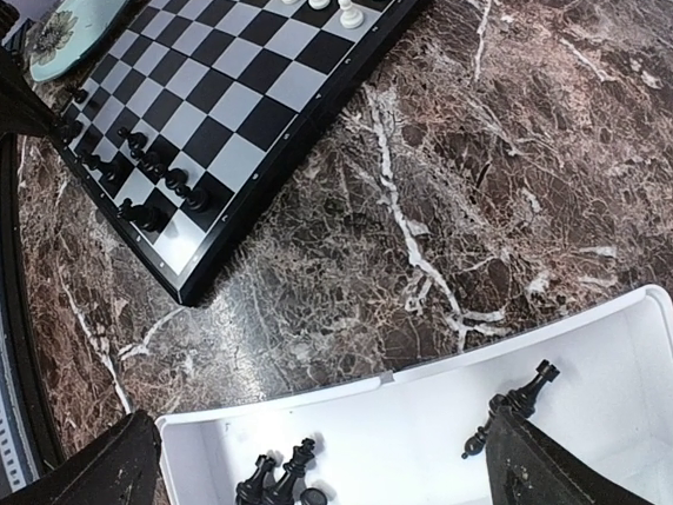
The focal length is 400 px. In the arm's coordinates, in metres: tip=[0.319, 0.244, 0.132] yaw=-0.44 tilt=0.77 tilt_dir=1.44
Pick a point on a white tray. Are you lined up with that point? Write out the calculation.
White tray: pixel (391, 431)
Going straight down, the gripper lands at: (387, 393)
Error right in the picture ≈ 0.002 m
Error up in the picture ≈ -0.021 m
Picture right, in the arm's axes = (cos(yaw), sin(yaw)) = (cos(-0.44), sin(-0.44)) = (0.905, -0.426)
Picture up, in the arm's axes = (-sin(yaw), cos(yaw)) = (0.426, 0.905)
Move = error right · picture right + error up · picture up = 0.002 · (0.905, -0.426) + (-0.021) · (0.426, 0.905) = (-0.007, -0.020) m
Target = tip + move = (0.319, 0.244) + (-0.007, -0.020) = (0.312, 0.224) m
Distance to move = √((-0.007)² + (-0.020)²) = 0.021 m
Lined up (within 0.02 m)? 0.021 ≥ 0.02, so no
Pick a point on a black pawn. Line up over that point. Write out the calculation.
Black pawn: pixel (250, 490)
Going straight down, the gripper lands at: (387, 393)
Error right in the picture ≈ -0.076 m
Error up in the picture ≈ -0.059 m
Picture right, in the arm's axes = (cos(yaw), sin(yaw)) = (cos(-0.44), sin(-0.44)) = (0.905, -0.426)
Picture up, in the arm's axes = (-sin(yaw), cos(yaw)) = (0.426, 0.905)
Move = error right · picture right + error up · picture up = -0.076 · (0.905, -0.426) + (-0.059) · (0.426, 0.905) = (-0.094, -0.021) m
Target = tip + move = (0.319, 0.244) + (-0.094, -0.021) = (0.225, 0.223) m
Distance to move = √((-0.094)² + (-0.021)²) = 0.096 m
Lined up before the move (within 0.02 m)? 0.096 ≥ 0.02, so no
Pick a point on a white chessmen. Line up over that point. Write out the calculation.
White chessmen: pixel (351, 19)
Going straight down, the gripper lands at: (387, 393)
Error right in the picture ≈ -0.006 m
Error up in the picture ≈ 0.235 m
Picture right, in the arm's axes = (cos(yaw), sin(yaw)) = (cos(-0.44), sin(-0.44)) = (0.905, -0.426)
Picture up, in the arm's axes = (-sin(yaw), cos(yaw)) = (0.426, 0.905)
Move = error right · picture right + error up · picture up = -0.006 · (0.905, -0.426) + 0.235 · (0.426, 0.905) = (0.095, 0.215) m
Target = tip + move = (0.319, 0.244) + (0.095, 0.215) = (0.414, 0.459) m
Distance to move = √(0.095² + 0.215²) = 0.235 m
Lined up before the move (within 0.02 m)? 0.235 ≥ 0.02, so no
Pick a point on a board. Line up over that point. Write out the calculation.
Board: pixel (231, 78)
Going straight down, the gripper lands at: (387, 393)
Error right in the picture ≈ -0.099 m
Error up in the picture ≈ 0.212 m
Picture right, in the arm's axes = (cos(yaw), sin(yaw)) = (cos(-0.44), sin(-0.44)) = (0.905, -0.426)
Picture up, in the arm's axes = (-sin(yaw), cos(yaw)) = (0.426, 0.905)
Move = error right · picture right + error up · picture up = -0.099 · (0.905, -0.426) + 0.212 · (0.426, 0.905) = (0.001, 0.234) m
Target = tip + move = (0.319, 0.244) + (0.001, 0.234) = (0.320, 0.478) m
Distance to move = √(0.001² + 0.234²) = 0.234 m
Lined up before the move (within 0.02 m)? 0.234 ≥ 0.02, so no
